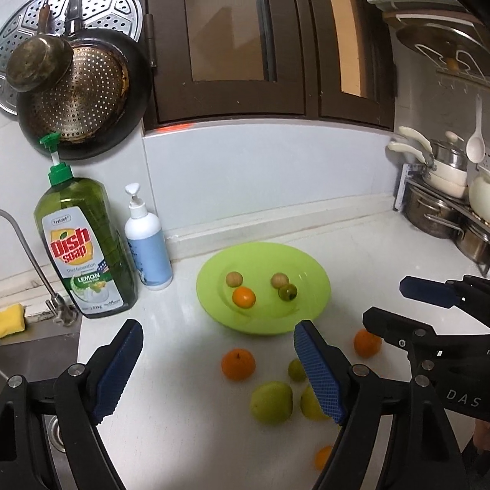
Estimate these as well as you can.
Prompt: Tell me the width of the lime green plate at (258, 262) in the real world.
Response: 22.0cm.

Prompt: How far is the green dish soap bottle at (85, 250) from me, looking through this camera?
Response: 28.5cm.

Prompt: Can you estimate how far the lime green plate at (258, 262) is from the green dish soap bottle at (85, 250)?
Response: 30.2cm.

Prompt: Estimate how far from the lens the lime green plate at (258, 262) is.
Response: 44.3cm.

